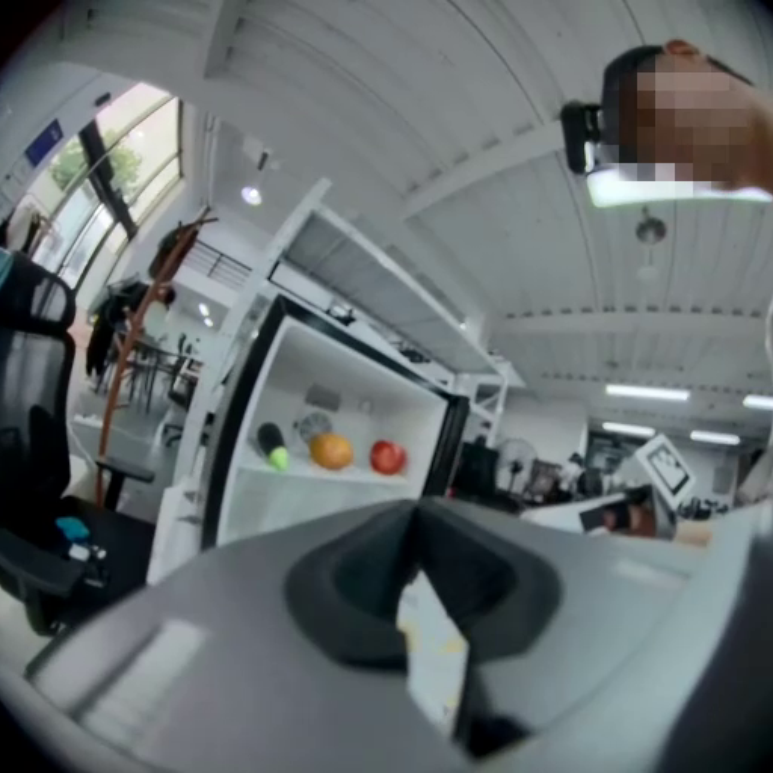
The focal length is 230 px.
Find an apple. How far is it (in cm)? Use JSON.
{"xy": [388, 458], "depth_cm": 44.9}
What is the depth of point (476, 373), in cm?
219.4
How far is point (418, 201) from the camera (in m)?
1.41
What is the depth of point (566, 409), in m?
4.53
